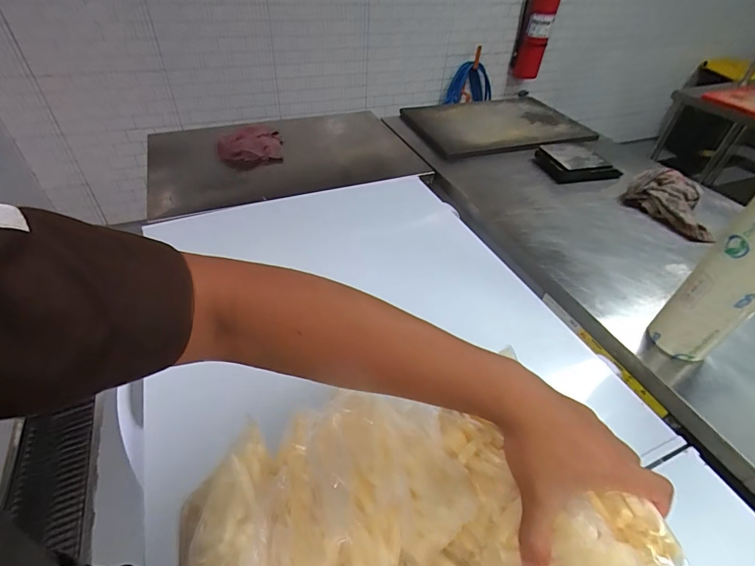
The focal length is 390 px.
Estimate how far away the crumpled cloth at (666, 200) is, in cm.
98.9
